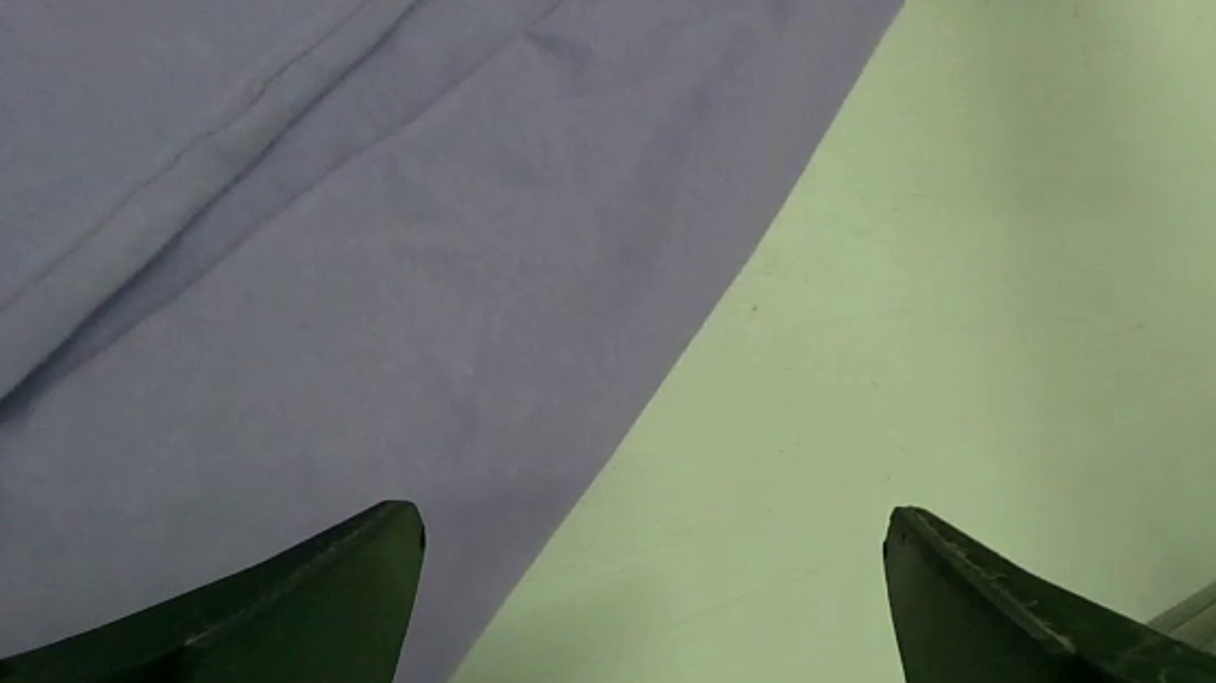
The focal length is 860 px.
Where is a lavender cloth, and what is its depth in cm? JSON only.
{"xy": [438, 299], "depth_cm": 21.0}
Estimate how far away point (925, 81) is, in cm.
30.8
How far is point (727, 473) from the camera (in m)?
0.27
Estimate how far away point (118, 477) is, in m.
0.17
